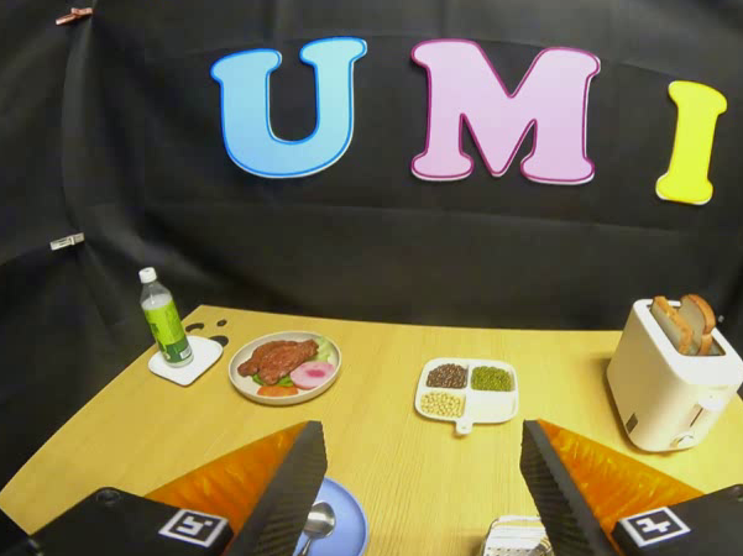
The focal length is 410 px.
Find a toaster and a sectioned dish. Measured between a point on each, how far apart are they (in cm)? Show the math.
Toaster: pixel (673, 379), depth ≈ 40.5 cm
Sectioned dish: pixel (469, 392), depth ≈ 60.0 cm
Gap across the image ≈ 23.8 cm
Depth gap = 60.0 − 40.5 = 19.5 cm
Total distance = √(gap across the image² + depth gap²) = √(23.8² + 19.5²) = 30.8 cm
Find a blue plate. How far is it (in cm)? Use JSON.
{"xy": [345, 547], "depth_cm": 33.2}
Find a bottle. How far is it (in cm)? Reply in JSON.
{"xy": [165, 315], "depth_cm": 60.6}
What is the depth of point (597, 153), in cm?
71.5
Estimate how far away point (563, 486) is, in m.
0.096
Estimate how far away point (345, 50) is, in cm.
64.3
